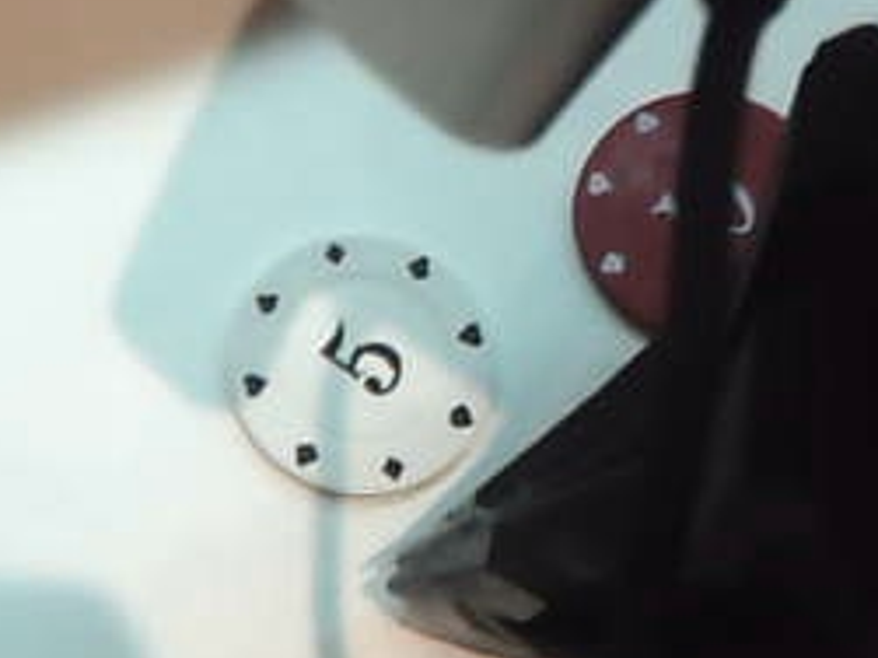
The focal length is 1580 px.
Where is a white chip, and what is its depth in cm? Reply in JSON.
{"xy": [362, 344], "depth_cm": 23.0}
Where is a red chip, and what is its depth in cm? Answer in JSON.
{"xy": [627, 187], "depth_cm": 23.6}
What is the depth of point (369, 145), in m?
0.237
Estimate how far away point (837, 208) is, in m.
0.149
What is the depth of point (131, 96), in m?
0.237
